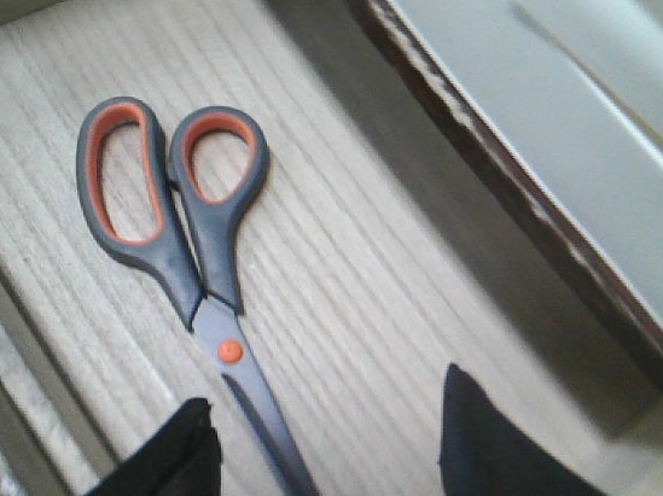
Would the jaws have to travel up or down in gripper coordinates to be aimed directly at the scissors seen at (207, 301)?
Down

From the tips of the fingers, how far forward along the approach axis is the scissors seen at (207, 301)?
0.12 metres

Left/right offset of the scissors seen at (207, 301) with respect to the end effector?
Left by 0.05 metres

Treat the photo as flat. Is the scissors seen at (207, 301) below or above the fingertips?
Above

